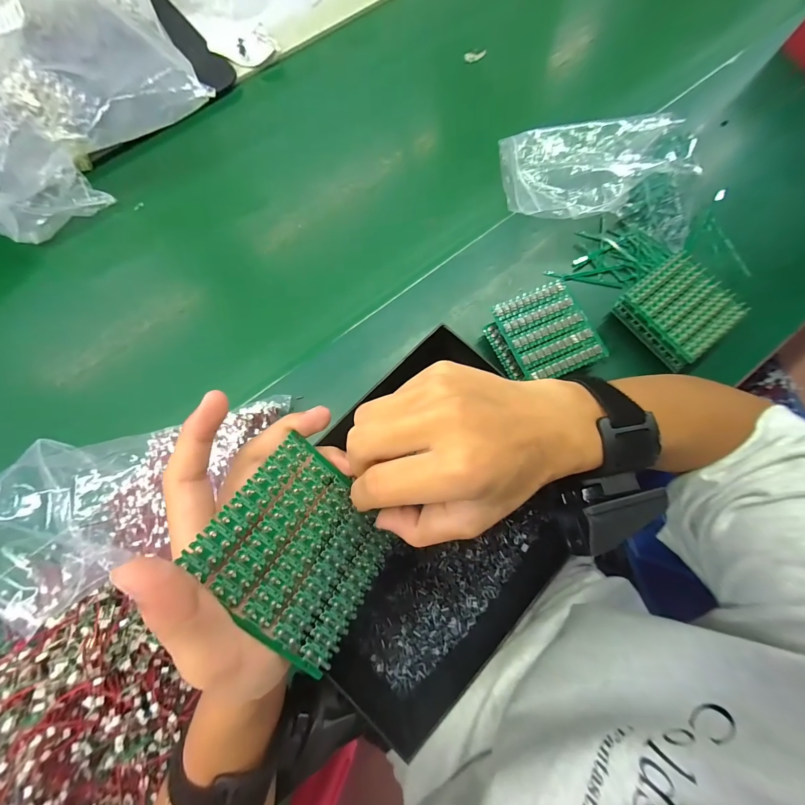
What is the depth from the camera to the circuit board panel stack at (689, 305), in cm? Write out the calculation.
Edges: (643, 277), (713, 345)
True size across the view ≈ 9.9 cm
Size in pixels = √((713 - 643)² + (345 - 277)²) = 98 px
Focal length ≈ 340 px
Distance from the camera = focal length × true size / size in pixels = 340 × 9.9 / 98 = 34.3 cm
